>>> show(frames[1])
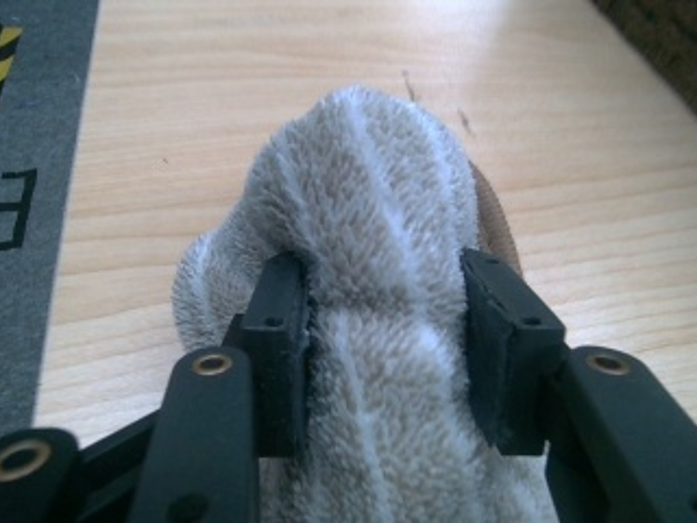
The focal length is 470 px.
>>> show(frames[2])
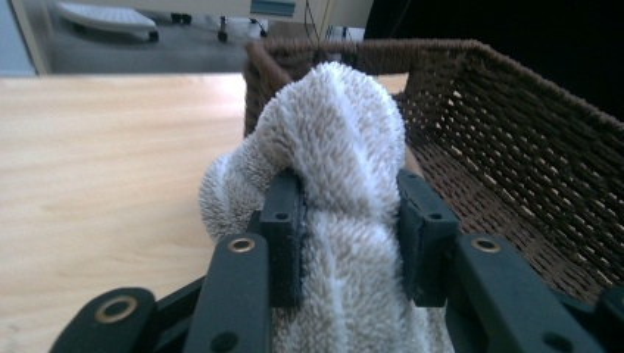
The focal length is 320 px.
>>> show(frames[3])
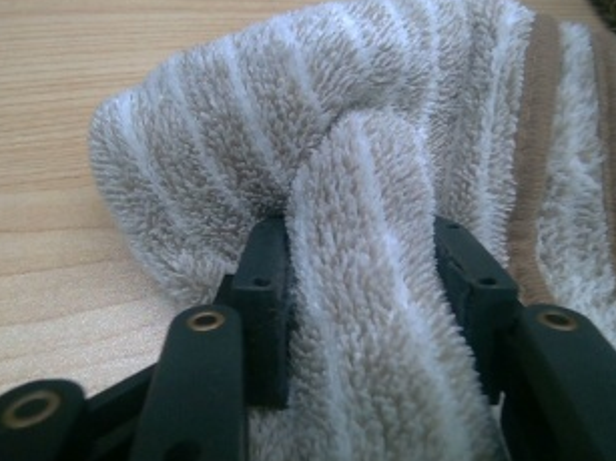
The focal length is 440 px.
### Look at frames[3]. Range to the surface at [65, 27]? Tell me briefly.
Maybe 0.155 metres.

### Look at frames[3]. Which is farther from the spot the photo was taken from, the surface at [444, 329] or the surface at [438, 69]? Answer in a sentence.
My answer is the surface at [438, 69].

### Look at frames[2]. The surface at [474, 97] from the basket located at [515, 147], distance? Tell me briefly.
approx 0.067 metres

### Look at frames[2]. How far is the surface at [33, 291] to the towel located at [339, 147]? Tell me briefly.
Approximately 0.196 metres.

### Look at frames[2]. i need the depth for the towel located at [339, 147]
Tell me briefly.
Approximately 0.089 metres.

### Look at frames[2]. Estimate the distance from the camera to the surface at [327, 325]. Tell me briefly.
Close to 0.079 metres.

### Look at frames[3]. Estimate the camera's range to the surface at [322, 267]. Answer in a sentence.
The camera is 0.083 metres from the surface at [322, 267].

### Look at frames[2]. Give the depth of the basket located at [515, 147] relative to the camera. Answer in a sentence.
That's 0.313 metres.

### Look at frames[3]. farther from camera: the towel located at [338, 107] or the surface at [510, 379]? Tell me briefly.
Probably the towel located at [338, 107].

